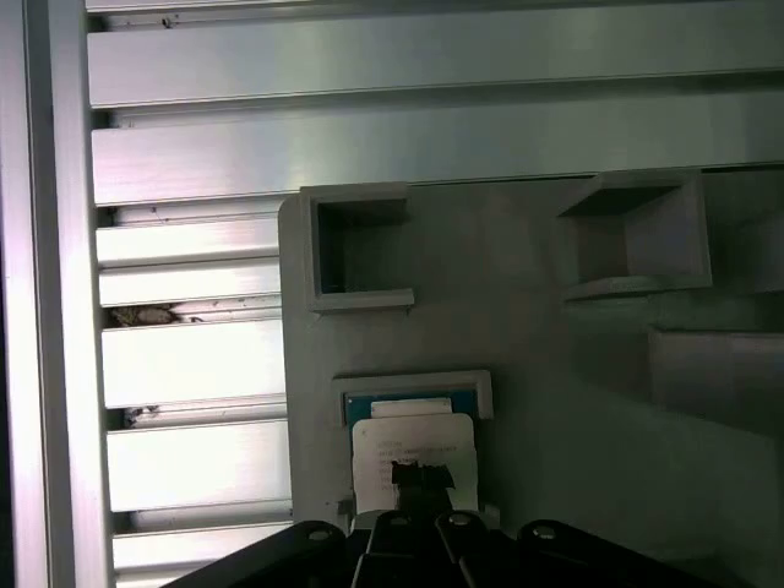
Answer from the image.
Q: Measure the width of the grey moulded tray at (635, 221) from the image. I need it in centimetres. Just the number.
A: 4.7
